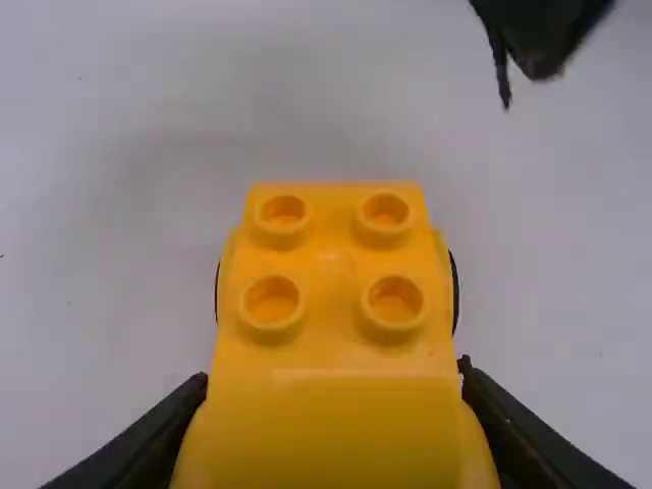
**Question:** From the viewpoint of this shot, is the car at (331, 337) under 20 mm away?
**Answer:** no

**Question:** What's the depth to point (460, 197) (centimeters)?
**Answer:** 15.6

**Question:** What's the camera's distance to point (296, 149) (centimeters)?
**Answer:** 17.1

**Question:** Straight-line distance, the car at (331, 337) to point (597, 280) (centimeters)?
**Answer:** 11.9

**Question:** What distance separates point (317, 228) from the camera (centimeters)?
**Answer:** 6.4

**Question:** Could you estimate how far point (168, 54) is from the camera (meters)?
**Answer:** 0.219

